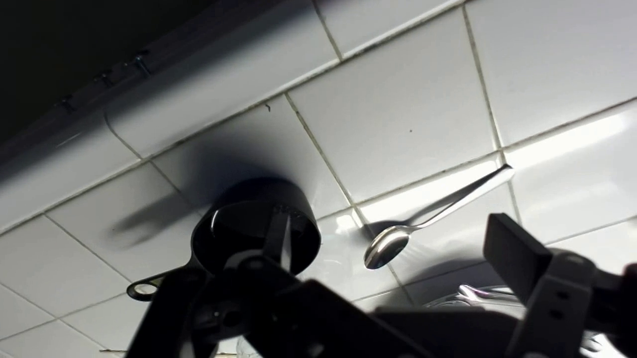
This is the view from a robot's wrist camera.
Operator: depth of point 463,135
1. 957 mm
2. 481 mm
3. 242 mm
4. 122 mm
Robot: 3
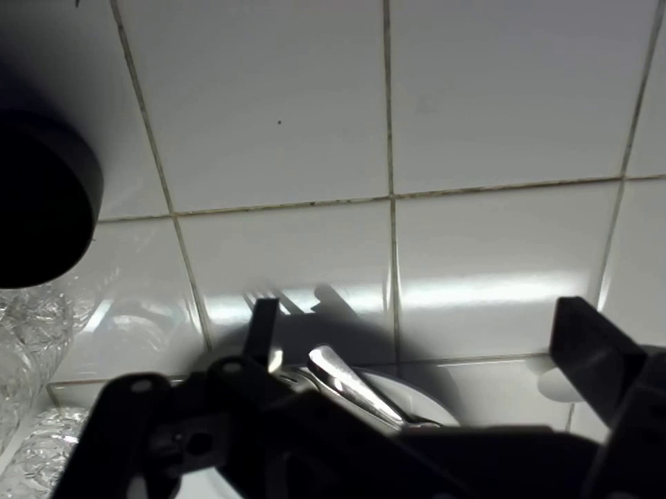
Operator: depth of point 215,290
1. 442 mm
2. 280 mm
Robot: 2
